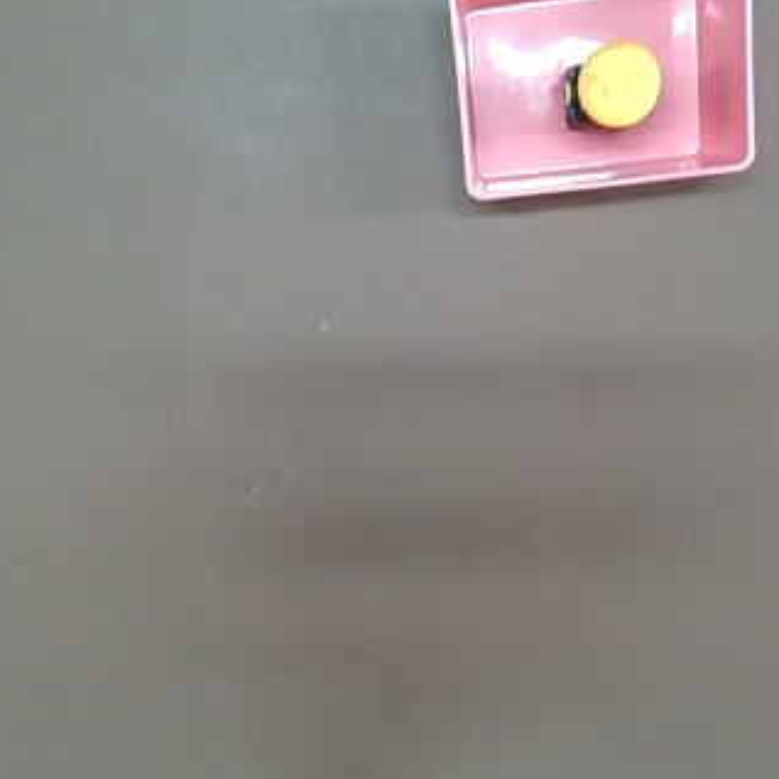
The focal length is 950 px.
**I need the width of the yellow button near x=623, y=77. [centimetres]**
The real width of the yellow button near x=623, y=77 is roughly 4.2 centimetres.

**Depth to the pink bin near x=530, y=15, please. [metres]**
From the viewpoint of this photo, the pink bin near x=530, y=15 is 0.514 metres away.

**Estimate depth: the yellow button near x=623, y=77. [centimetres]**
The yellow button near x=623, y=77 lies at roughly 47.9 centimetres from the camera.

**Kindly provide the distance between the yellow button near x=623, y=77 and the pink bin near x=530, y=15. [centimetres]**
The pink bin near x=530, y=15 lies at a distance from the yellow button near x=623, y=77 of about 7.3 centimetres.

